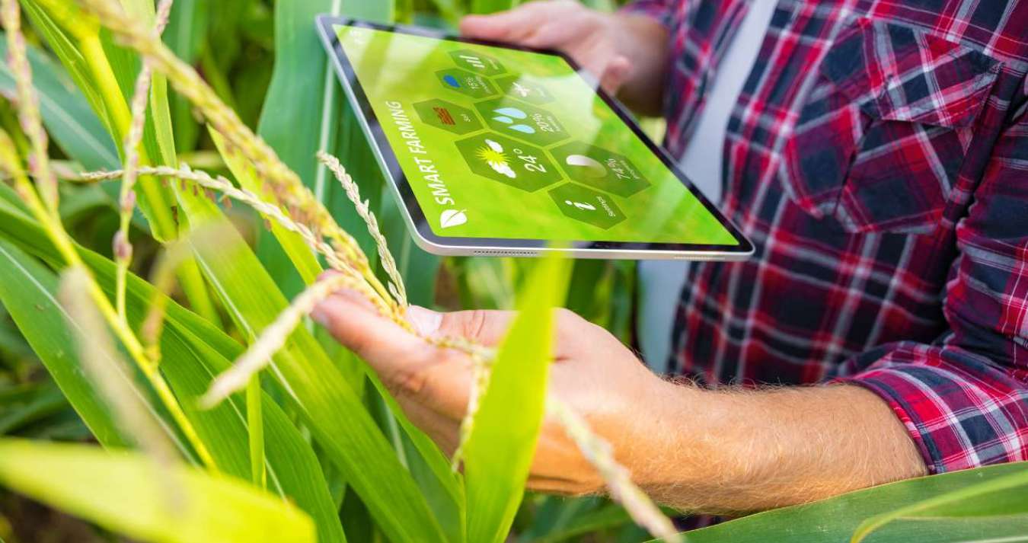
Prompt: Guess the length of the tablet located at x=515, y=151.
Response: It comes to about 26.3 centimeters.

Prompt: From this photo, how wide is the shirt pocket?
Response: Maybe 13.7 centimeters.

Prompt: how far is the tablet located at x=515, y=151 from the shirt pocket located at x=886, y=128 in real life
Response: Somewhere around 25.1 centimeters.

